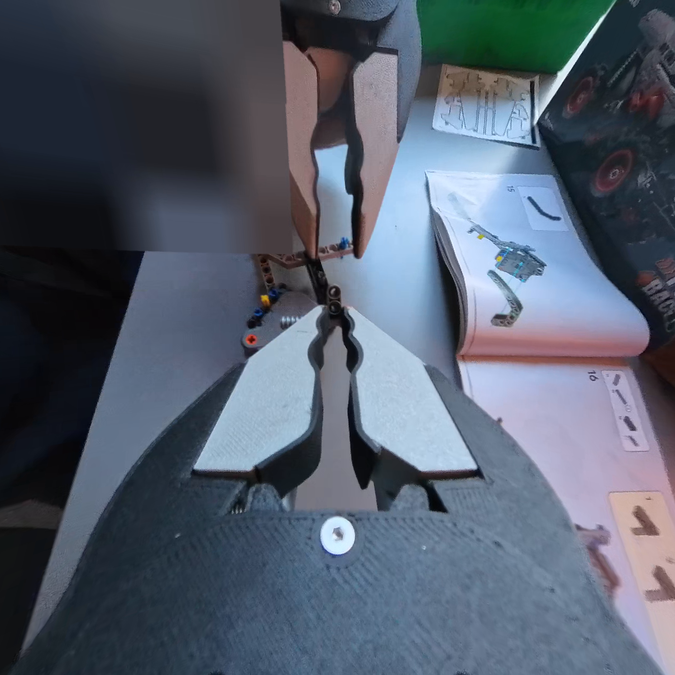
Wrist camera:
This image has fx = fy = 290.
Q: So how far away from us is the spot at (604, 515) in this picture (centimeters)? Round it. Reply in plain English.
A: The depth of the spot at (604, 515) is 18 cm.
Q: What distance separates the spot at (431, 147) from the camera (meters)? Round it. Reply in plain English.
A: Relative to the camera, the spot at (431, 147) sits at a depth of 0.29 m.
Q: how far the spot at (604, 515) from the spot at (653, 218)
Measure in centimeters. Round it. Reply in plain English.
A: Measured in 3D, the distance from the spot at (604, 515) to the spot at (653, 218) is 21 cm.
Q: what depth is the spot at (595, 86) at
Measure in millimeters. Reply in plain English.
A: Seen from the camera, the spot at (595, 86) lies at a depth of 242 mm.
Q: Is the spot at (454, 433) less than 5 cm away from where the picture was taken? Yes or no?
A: no
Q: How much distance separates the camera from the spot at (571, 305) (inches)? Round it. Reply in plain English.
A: In this image, the depth of the spot at (571, 305) is roughly 8 in.
